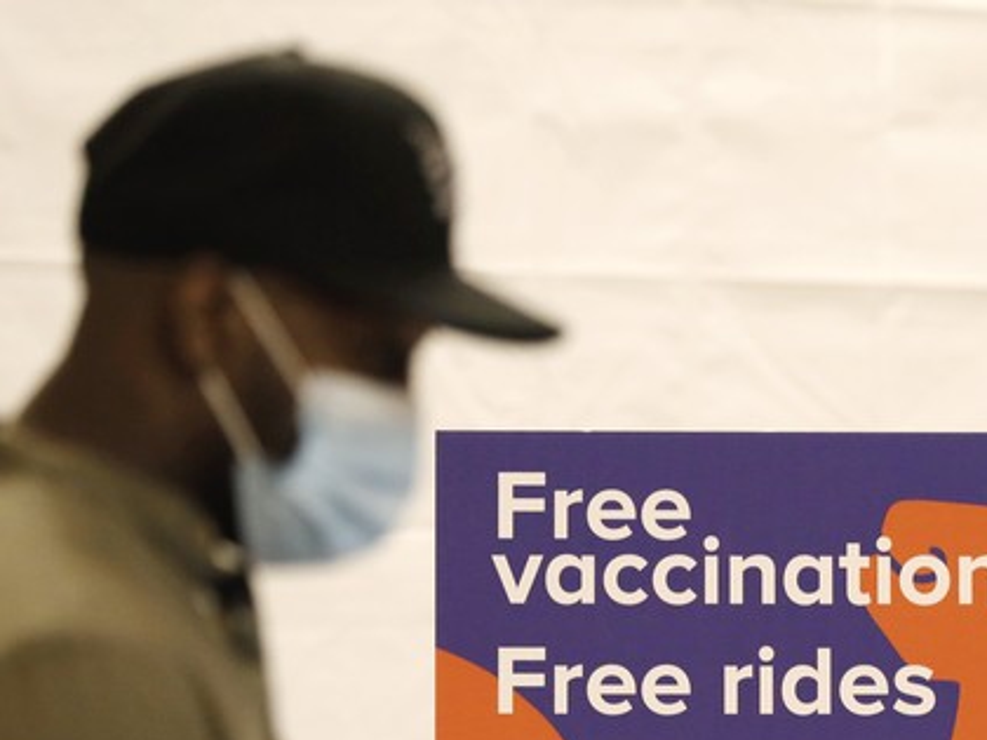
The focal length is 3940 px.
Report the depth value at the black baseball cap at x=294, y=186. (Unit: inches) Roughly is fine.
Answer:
81in
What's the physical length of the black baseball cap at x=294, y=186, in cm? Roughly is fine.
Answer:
26cm
